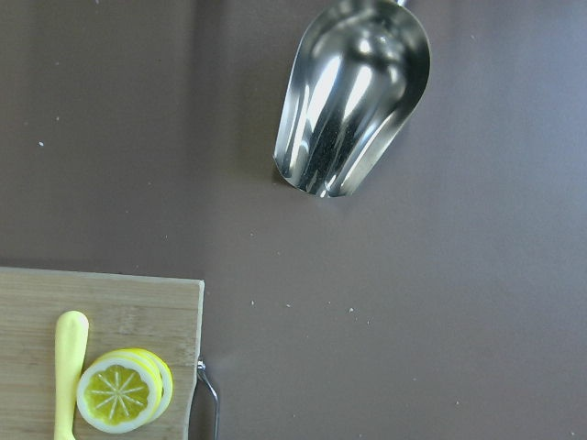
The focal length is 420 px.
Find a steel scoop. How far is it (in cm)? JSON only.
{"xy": [354, 95], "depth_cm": 32.2}
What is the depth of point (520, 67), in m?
0.352
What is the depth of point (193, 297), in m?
0.324
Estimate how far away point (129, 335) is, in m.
0.321
